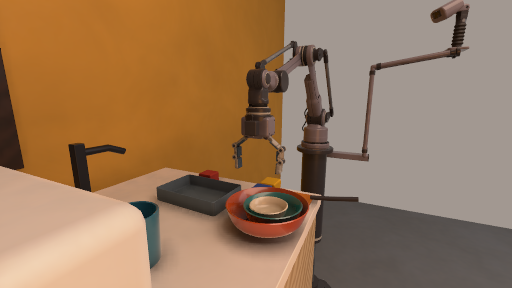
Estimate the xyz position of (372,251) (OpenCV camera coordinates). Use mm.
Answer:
(875, 808, 1741)

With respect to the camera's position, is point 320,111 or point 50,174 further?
point 320,111

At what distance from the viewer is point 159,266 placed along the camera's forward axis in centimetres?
39.1

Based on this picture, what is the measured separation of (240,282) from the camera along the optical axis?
14.08 inches

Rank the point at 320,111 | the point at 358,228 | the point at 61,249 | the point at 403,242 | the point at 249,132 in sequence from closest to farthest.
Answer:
1. the point at 61,249
2. the point at 249,132
3. the point at 320,111
4. the point at 403,242
5. the point at 358,228

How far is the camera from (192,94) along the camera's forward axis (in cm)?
122.4

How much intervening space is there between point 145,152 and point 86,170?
0.541 meters

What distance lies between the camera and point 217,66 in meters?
1.402

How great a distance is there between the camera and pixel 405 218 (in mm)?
2220

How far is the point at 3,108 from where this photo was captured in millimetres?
549

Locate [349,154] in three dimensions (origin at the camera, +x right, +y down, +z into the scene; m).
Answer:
(0.426, 0.048, 1.056)

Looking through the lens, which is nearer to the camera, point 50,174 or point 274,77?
point 274,77

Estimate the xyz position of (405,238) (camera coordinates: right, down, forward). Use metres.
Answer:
(1.228, 0.776, 1.904)

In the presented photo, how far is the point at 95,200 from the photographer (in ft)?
0.748

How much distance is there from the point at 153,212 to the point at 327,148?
83.2 cm

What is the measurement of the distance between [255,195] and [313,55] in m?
0.564

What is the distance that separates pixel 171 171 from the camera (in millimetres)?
892

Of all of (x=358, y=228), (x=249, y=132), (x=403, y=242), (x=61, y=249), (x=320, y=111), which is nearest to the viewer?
(x=61, y=249)

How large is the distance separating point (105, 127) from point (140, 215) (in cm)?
74.8

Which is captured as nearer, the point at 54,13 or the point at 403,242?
the point at 54,13

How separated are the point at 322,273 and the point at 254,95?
4.698ft

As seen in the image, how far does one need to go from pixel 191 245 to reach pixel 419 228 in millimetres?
2312

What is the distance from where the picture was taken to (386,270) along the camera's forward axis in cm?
154.9
